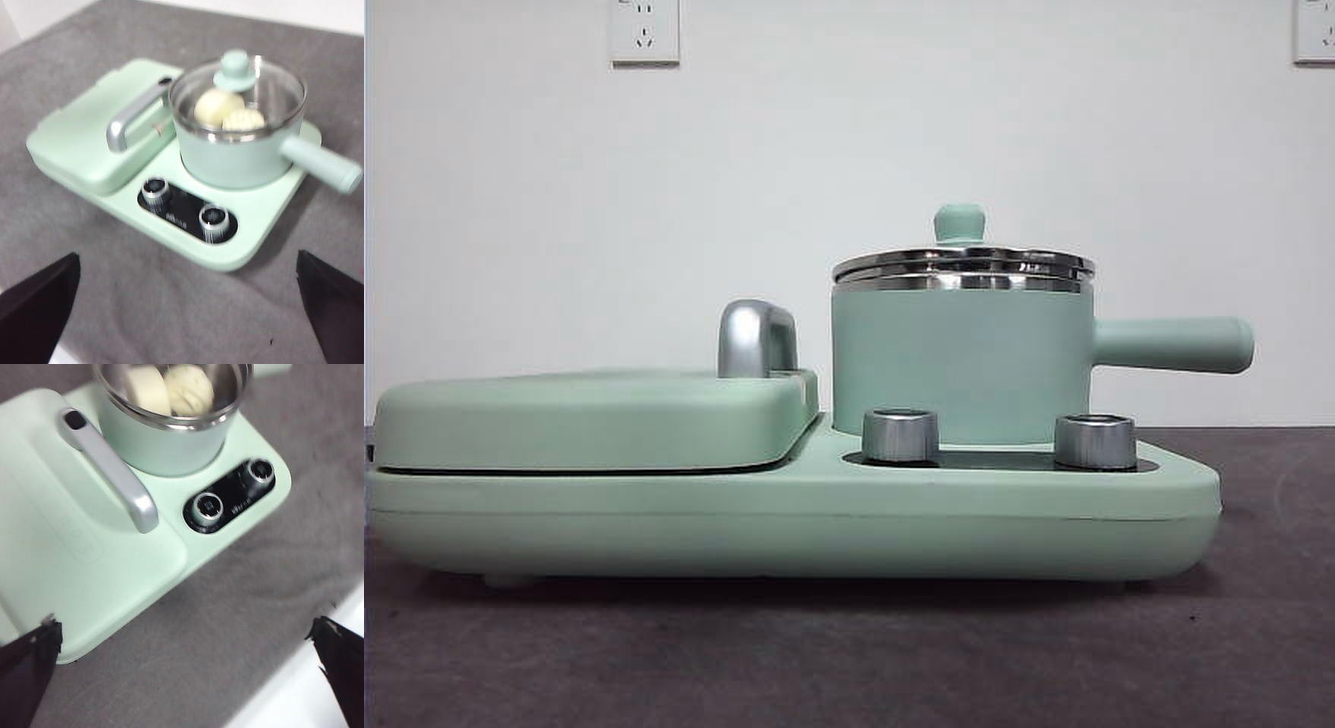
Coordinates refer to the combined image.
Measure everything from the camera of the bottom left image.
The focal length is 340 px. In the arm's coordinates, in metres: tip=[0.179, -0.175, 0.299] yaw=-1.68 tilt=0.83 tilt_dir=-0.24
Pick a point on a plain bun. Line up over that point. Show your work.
Plain bun: at (146, 386)
Spot straight below the gripper: (153, 688)
Gap right in the image ≈ -0.026 m
Gap up in the image ≈ 0.273 m
Image right, in the arm's axes = (cos(yaw), sin(yaw)) = (cos(-1.68), sin(-1.68)) = (-0.109, -0.994)
Image up, in the arm's axes = (-sin(yaw), cos(yaw)) = (0.994, -0.109)
Move = gap right × image right + gap up × image up = -0.026 × (-0.109, -0.994) + 0.273 × (0.994, -0.109) = (0.274, -0.004) m
Goal = tip + move = (0.179, -0.175) + (0.274, -0.004) = (0.453, -0.179) m
Length of the move = √(0.274² + (-0.004)²) = 0.274 m
Lined up already (within 0.02 m)? 0.274 ≥ 0.02, so no
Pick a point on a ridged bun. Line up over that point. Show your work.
Ridged bun: at (189, 387)
Spot straight below the gripper: (153, 688)
Gap right in the image ≈ 0.020 m
Gap up in the image ≈ 0.285 m
Image right, in the arm's axes = (cos(yaw), sin(yaw)) = (cos(-1.68), sin(-1.68)) = (-0.109, -0.994)
Image up, in the arm's axes = (-sin(yaw), cos(yaw)) = (0.994, -0.109)
Move = gap right × image right + gap up × image up = 0.020 × (-0.109, -0.994) + 0.285 × (0.994, -0.109) = (0.281, -0.051) m
Goal = tip + move = (0.179, -0.175) + (0.281, -0.051) = (0.460, -0.226) m
Length of the move = √(0.281² + (-0.051)²) = 0.286 m
Lined up already (within 0.02 m)? 0.286 ≥ 0.02, so no
